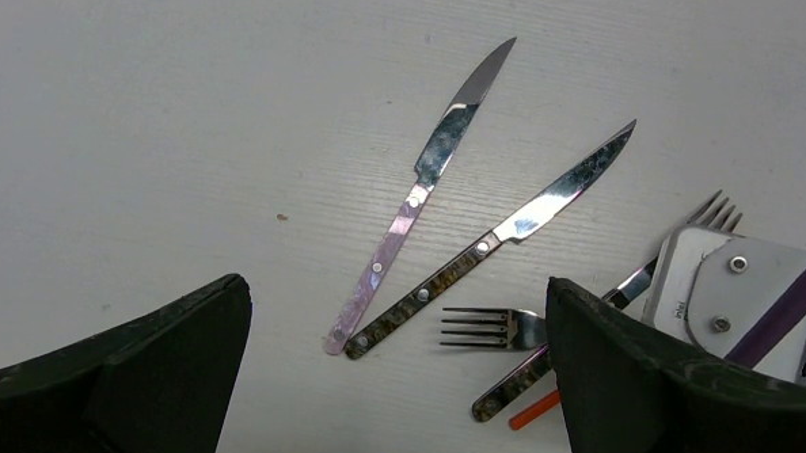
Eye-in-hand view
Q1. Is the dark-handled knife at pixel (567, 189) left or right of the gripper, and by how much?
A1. 0.101 metres to the right.

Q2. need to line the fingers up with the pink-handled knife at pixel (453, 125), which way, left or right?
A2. right

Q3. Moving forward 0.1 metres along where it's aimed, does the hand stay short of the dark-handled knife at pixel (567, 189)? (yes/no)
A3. Yes

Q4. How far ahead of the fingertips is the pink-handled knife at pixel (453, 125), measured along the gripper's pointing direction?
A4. 0.188 metres forward.

